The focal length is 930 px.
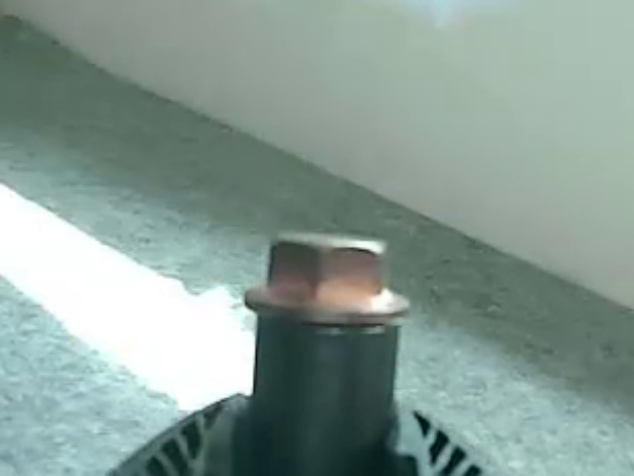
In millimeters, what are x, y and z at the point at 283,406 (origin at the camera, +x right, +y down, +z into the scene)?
(-4, 21, 117)

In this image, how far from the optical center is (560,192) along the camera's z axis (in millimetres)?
500

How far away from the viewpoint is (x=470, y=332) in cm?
44.4

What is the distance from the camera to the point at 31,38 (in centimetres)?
73.6

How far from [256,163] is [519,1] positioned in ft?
0.64

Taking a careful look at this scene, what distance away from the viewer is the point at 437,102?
0.53 metres

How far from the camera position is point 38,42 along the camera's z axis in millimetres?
729

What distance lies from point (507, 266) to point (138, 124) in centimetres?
26.1

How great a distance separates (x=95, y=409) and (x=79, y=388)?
1.4 centimetres

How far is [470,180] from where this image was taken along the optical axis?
0.53m

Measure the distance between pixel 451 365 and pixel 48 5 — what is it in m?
0.47

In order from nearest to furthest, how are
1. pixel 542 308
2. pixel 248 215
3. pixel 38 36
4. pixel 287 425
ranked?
pixel 287 425
pixel 542 308
pixel 248 215
pixel 38 36

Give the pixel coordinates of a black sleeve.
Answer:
[313, 439]

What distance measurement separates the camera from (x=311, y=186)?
56.9 centimetres

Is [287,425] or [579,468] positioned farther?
[579,468]

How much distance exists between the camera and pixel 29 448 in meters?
0.33

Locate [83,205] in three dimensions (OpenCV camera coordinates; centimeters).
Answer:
(-12.3, -1.7, 49.9)

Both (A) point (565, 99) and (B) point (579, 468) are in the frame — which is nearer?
(B) point (579, 468)
